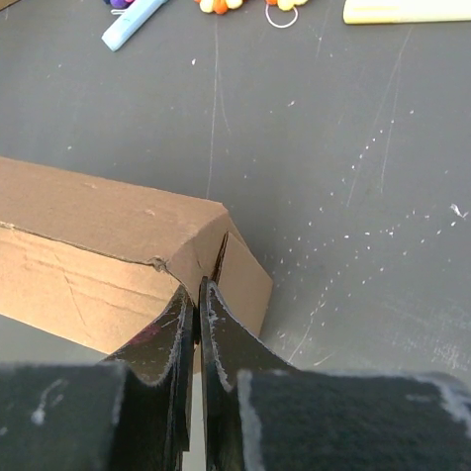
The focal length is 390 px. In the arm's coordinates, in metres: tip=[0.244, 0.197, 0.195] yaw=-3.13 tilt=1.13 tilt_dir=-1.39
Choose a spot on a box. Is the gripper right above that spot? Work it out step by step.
Box: at (41, 224)
Where the gripper would land: (275, 309)
Offset right in the image ~ -0.060 m
Offset up in the image ~ 0.026 m
Image right, in the arm's axes = (cos(yaw), sin(yaw)) = (cos(-3.13), sin(-3.13)) = (-1.000, -0.012)
Image up, in the arm's axes = (-sin(yaw), cos(yaw)) = (0.012, -1.000)
Move = offset right * image right + offset up * image up = -0.060 * (-1.000, -0.012) + 0.026 * (0.012, -1.000) = (0.060, -0.025) m
Target = tip + move = (0.244, 0.197) + (0.060, -0.025) = (0.304, 0.172) m
Distance to move = sqrt(0.060**2 + (-0.025)**2) = 0.065 m
Lined up (within 0.02 m)? 0.065 >= 0.02, so no
